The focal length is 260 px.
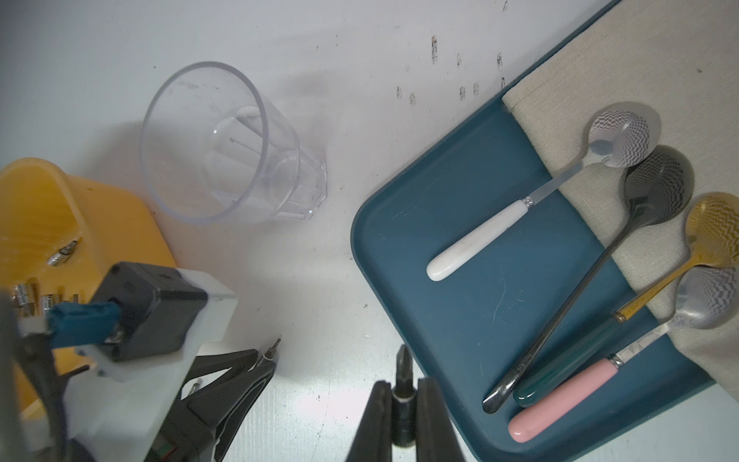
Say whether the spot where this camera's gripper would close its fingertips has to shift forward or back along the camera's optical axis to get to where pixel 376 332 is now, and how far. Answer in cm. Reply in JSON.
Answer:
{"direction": "forward", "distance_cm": 11.8}

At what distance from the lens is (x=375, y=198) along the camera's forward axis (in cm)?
21.0

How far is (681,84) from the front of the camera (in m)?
0.172

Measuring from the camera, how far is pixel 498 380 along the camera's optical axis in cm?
19.2

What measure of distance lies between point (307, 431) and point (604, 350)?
9.26 inches

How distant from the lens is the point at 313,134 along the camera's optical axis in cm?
23.0

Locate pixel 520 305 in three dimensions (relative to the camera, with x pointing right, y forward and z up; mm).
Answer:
(104, 192, -47)

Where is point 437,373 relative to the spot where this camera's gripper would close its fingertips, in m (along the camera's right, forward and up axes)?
(0.039, 0.105, -0.046)

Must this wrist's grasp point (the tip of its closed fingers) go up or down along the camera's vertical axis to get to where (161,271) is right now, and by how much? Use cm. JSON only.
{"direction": "up", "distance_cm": 3.6}

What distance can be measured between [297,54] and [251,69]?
4.8 centimetres

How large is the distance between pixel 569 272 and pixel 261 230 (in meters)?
0.250

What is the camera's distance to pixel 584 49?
0.184 m

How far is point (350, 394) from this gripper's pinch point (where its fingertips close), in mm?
142

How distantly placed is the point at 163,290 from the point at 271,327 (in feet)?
0.440

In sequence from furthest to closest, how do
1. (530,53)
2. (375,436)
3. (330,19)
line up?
(330,19)
(530,53)
(375,436)

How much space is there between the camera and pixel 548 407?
0.580 feet

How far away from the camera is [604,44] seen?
18.3cm

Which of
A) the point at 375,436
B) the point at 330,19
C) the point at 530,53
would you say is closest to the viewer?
the point at 375,436

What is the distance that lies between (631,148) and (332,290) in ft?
0.759

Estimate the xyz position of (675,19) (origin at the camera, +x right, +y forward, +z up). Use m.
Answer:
(0.202, 0.176, 0.139)

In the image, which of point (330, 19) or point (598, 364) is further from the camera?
point (330, 19)

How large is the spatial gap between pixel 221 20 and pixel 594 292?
391mm

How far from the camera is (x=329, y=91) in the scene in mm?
228

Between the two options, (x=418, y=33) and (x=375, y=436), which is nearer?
(x=375, y=436)

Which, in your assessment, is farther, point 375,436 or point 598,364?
point 598,364

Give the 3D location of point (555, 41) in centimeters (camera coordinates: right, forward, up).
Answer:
(13.3, 19.5, 13.8)

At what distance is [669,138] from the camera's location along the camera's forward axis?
17.3 cm
